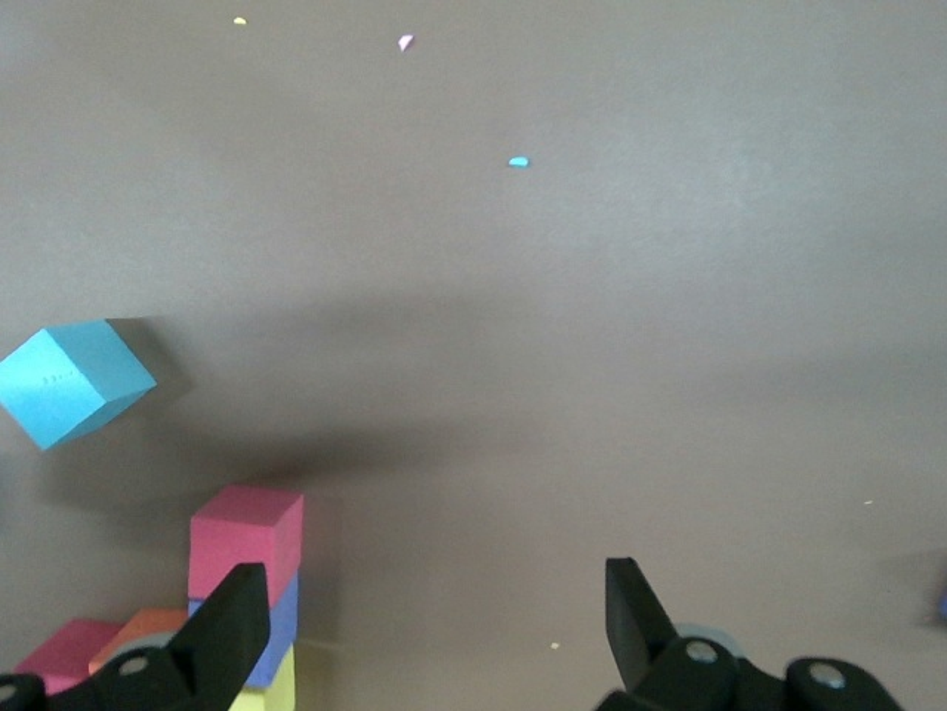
[request] Please report the left/right offset of the orange block at pixel (153, 622) from the gripper.
A) left by 24.1 centimetres
B) right by 24.1 centimetres
[reply] A
[request] What planar move lines the claw up with the light blue block at pixel (74, 376), no forward motion?
A) left by 24.6 centimetres, down by 2.4 centimetres
B) right by 24.6 centimetres, up by 2.4 centimetres
C) right by 24.6 centimetres, down by 2.4 centimetres
D) left by 24.6 centimetres, up by 2.4 centimetres
[reply] D
[request] Given the gripper's current pointing direction, how far ahead of the fingertips is the orange block at pixel (153, 622)?
A) 26.5 centimetres
B) 12.6 centimetres
[reply] A
